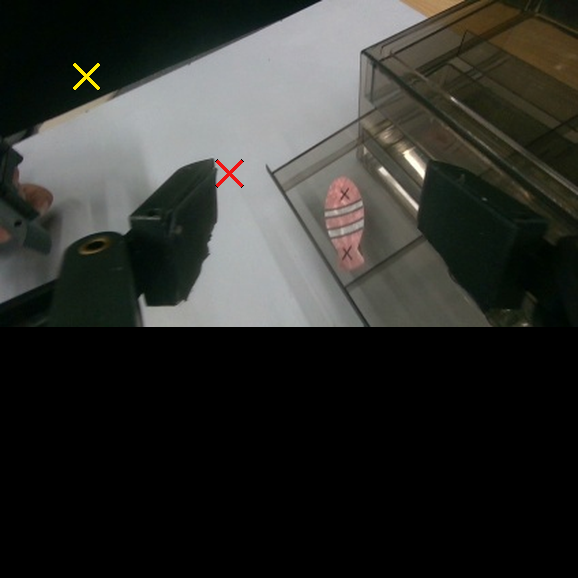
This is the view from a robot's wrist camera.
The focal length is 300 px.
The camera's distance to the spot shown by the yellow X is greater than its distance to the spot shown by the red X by one hundred nineteen millimetres.
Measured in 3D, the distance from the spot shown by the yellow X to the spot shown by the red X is two hundred sixty-six millimetres.
